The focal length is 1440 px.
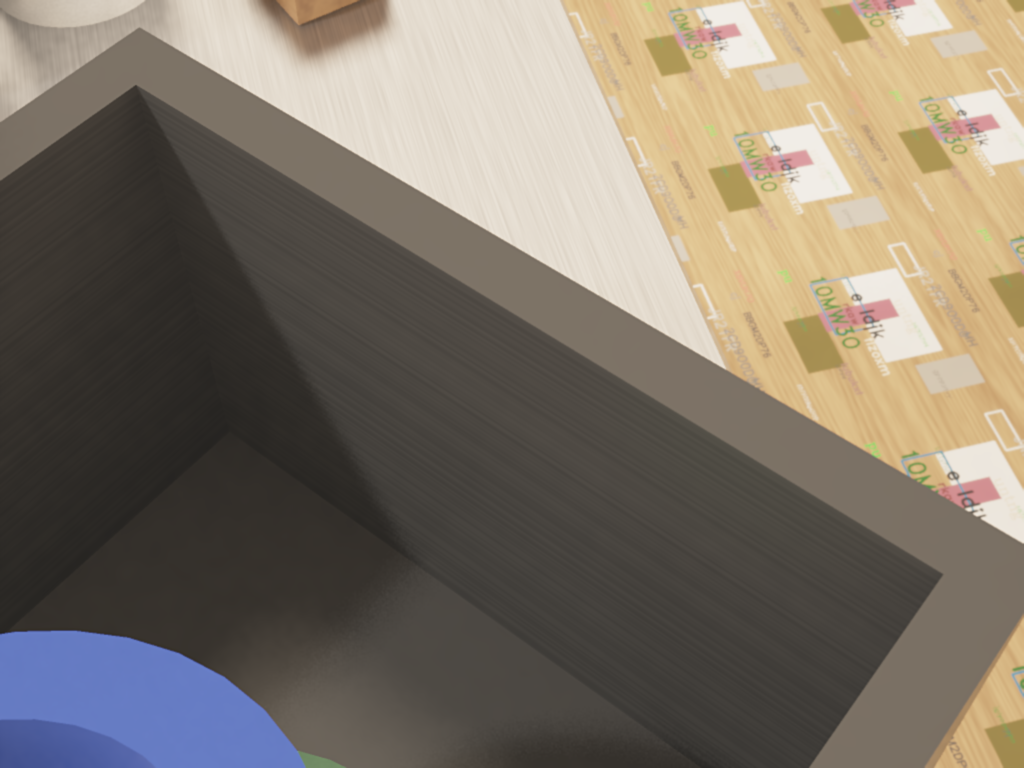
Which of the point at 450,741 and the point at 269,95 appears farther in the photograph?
the point at 269,95

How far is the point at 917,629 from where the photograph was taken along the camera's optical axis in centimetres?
20.9

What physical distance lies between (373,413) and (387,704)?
0.227 feet

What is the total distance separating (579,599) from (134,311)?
11.5 centimetres

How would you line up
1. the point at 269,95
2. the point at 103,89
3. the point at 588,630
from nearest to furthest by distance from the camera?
the point at 103,89 → the point at 588,630 → the point at 269,95

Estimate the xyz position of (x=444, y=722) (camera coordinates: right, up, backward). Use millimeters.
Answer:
(-15, -76, -325)

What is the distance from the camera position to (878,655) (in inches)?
9.50

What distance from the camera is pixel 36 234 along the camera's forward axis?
0.279 m

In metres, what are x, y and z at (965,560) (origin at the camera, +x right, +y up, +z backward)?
(0.068, -0.026, -0.216)

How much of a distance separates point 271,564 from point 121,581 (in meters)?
0.036

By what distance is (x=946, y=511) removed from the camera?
0.222 m

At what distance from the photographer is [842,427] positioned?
145.6 cm

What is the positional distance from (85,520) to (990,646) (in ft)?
0.710

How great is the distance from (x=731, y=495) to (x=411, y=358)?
0.242ft

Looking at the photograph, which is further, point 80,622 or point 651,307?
point 651,307

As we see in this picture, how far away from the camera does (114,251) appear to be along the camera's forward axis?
0.301 meters

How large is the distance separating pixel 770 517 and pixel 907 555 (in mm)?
25

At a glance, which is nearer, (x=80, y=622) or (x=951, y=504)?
(x=951, y=504)

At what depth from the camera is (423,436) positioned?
0.300 metres

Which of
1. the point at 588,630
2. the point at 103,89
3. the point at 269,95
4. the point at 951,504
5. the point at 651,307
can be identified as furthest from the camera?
the point at 269,95

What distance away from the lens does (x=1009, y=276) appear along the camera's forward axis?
1.579 m

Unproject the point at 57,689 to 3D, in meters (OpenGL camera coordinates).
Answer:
(-0.071, -0.048, -0.224)

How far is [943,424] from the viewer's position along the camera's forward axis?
57.43 inches
